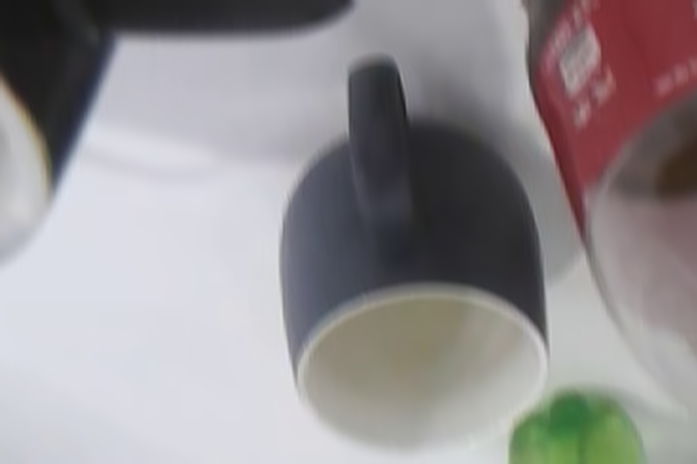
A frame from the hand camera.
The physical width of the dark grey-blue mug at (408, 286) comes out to 8cm.
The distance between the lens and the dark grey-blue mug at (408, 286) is 26cm.
